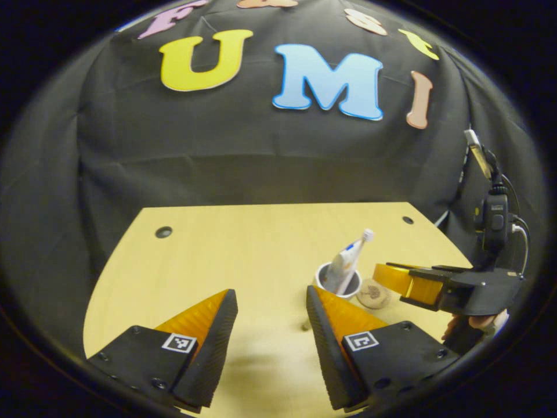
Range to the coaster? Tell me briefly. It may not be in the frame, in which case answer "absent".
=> Somewhere near 34.5 centimetres.
